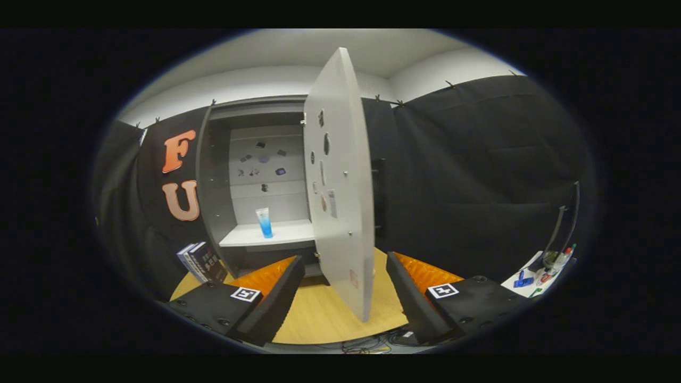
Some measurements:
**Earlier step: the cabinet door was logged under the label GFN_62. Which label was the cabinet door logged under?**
GFN_62

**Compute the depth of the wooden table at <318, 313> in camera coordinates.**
approximately 49.8 cm

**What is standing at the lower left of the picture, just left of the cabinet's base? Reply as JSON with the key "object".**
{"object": "books"}

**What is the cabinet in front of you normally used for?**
It is normally used for storing things on shelves behind a door.

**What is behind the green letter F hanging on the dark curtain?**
The letter F is orange, not green.

